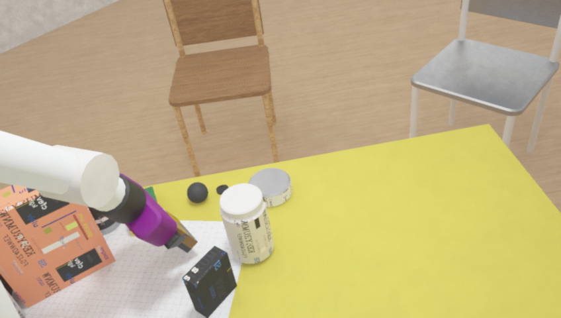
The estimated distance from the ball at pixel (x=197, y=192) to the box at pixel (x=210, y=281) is 24.9 cm.
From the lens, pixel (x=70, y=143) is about 272.2 cm away.
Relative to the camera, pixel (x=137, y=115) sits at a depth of 285.6 cm.
